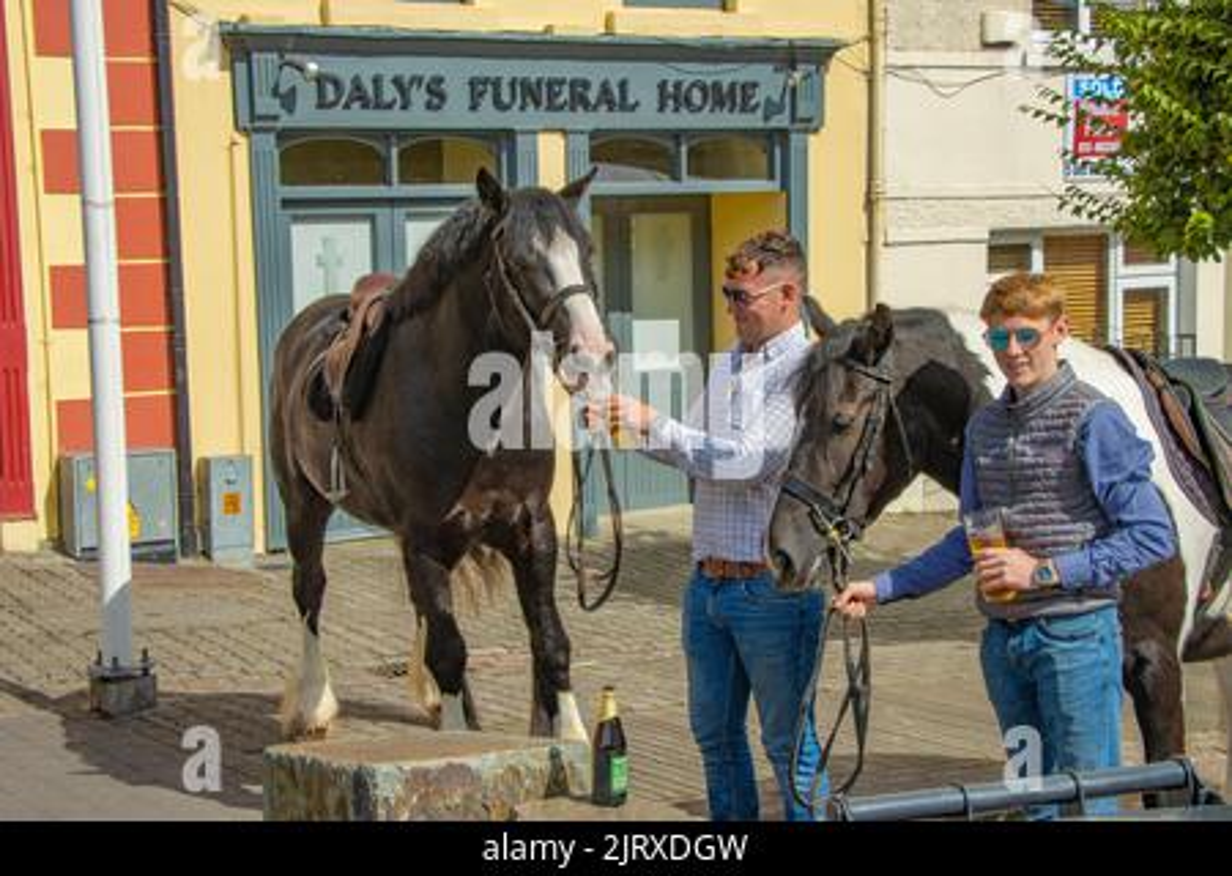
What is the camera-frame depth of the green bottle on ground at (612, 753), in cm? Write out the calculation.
Edge pixels: (611, 686), (609, 807)
Physical size across the view ≈ 30.6 cm
Size in pixels = √((611 - 609)² + (807 - 686)²) = 121 px
Focal length ≈ 1840 px
Distance from the camera = focal length × physical size / size in pixels = 1840 × 30.6 / 121 = 465.3 cm
